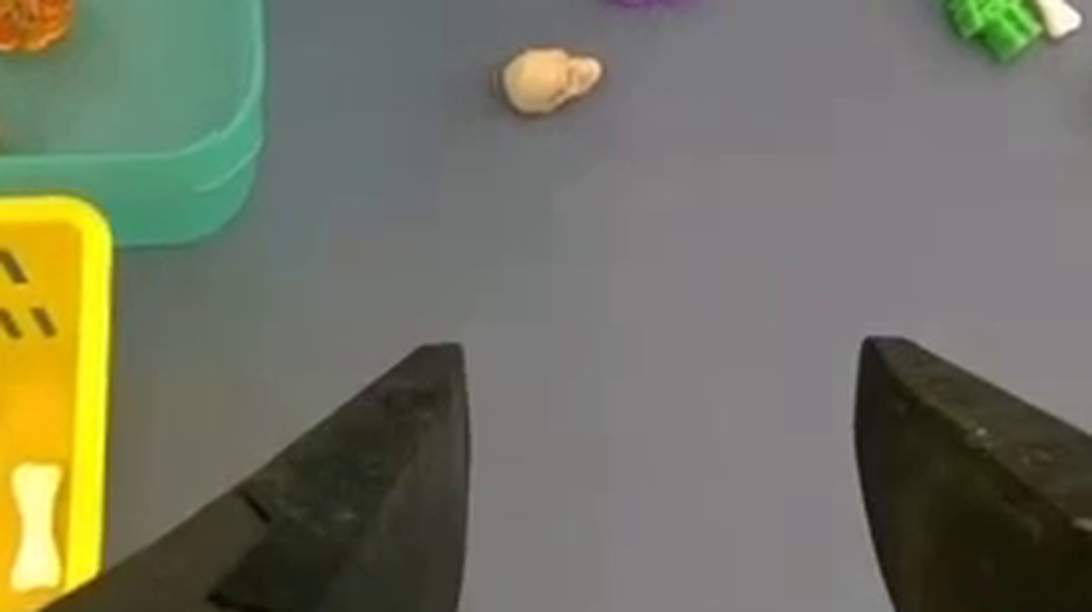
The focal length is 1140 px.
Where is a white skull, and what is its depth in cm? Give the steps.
Position in the image: (547, 78)
Edge pixels: (506, 97), (588, 56)
Apparent span = √((588 - 506)² + (97 - 56)²) = 92 px
True span ≈ 2.3 cm
Depth = focal length × true span / apparent span = 1140 × 2.3 / 92 = 28.5 cm
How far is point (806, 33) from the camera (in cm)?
30.4
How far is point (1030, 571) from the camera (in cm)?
7.5
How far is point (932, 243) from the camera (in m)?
0.286
